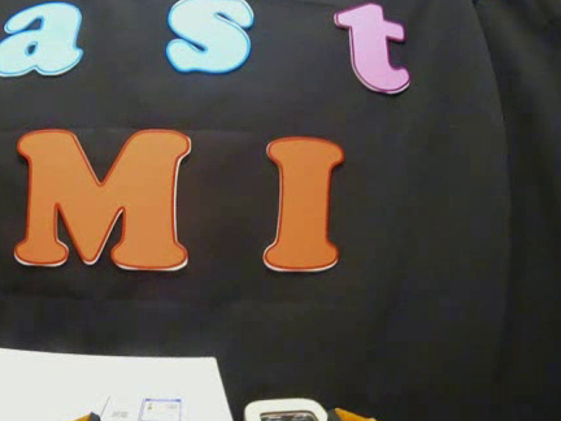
Which one's nearer, the spot at x=312, y=114 or the spot at x=42, y=205?
spot at x=42, y=205

Which one's nearer, the spot at x=408, y=90 or the spot at x=75, y=191?
spot at x=75, y=191

What's the z-distance of the spot at x=461, y=207 from the camera? (Unit: inches) Just the number.
36.1

Depth of the spot at x=191, y=95 from the viewer? (Unit: inches) Just the number.
32.1

So how far is the spot at x=408, y=90 from the spot at x=75, y=191? (Unit: inches) Just the number.
30.4

The spot at x=430, y=133 is how far from the camera? (Unit: inches) Just the number.
36.8

